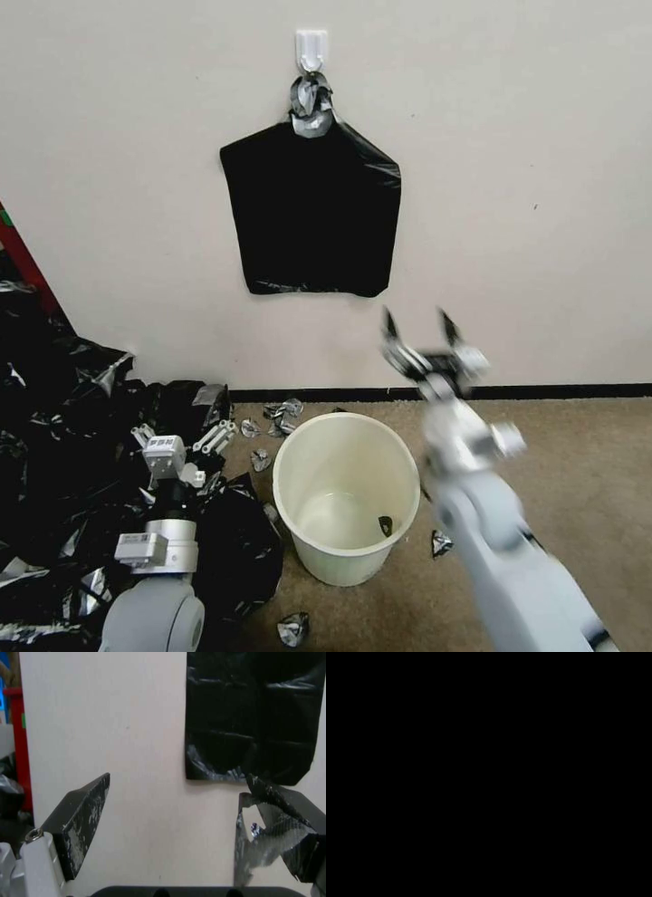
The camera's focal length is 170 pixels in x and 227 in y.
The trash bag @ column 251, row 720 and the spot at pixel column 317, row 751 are 18.7 centimeters apart.
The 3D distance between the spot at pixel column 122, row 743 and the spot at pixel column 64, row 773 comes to 17.8 centimeters.
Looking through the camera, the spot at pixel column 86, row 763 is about 45.5 centimeters away.
